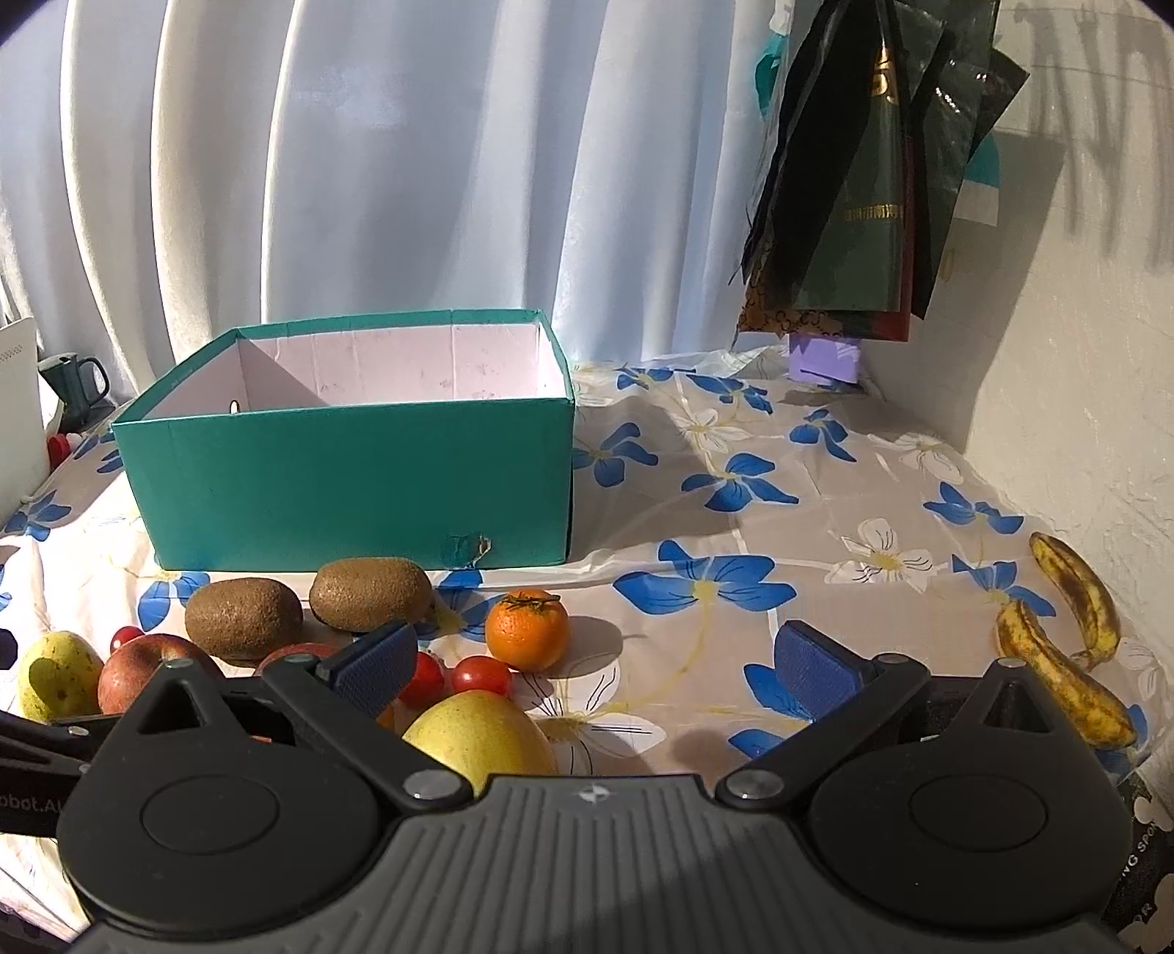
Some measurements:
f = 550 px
Q: To wedge a folded napkin into the gap between the kiwi at [356, 594] and the red apple at [140, 650], which side of the kiwi at [356, 594] should it go against, from the camera's view: left or right?
A: Left.
Q: If a bug swapped left and right in a detector, which object would it wrongly call the left one, the red apple at [140, 650] or the kiwi at [356, 594]?
A: The kiwi.
